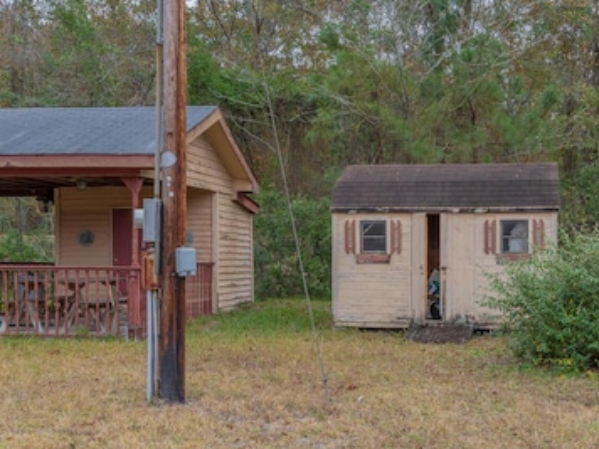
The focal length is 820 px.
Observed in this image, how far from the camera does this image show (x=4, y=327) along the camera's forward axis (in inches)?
430

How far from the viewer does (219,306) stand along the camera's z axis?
14.0 m

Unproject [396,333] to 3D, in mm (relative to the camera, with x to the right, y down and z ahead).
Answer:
(1356, 1540, 11488)

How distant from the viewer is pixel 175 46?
6.48 meters

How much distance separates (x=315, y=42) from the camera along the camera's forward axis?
2021 centimetres

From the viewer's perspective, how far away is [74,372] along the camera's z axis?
319 inches

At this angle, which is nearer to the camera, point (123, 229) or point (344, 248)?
point (344, 248)

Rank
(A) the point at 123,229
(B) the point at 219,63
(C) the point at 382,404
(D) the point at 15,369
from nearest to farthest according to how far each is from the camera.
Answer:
(C) the point at 382,404
(D) the point at 15,369
(A) the point at 123,229
(B) the point at 219,63

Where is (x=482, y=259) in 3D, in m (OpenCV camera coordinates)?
(2.48, 0.49, 11.25)

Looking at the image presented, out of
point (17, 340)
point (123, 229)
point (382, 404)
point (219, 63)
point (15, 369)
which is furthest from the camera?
point (219, 63)

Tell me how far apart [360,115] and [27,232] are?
10.6 metres

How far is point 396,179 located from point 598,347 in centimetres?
452

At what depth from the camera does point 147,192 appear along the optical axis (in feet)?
46.6

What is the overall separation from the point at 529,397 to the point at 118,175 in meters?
5.91

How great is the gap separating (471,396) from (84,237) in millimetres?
8575

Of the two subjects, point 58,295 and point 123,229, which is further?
point 123,229

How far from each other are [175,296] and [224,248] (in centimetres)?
795

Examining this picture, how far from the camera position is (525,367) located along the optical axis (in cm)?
836

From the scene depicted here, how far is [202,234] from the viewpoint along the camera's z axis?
549 inches

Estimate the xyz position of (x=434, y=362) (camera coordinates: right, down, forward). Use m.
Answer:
(1.49, 1.52, 9.00)

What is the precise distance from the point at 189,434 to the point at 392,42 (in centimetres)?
1280

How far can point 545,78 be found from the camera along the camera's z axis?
55.5 feet
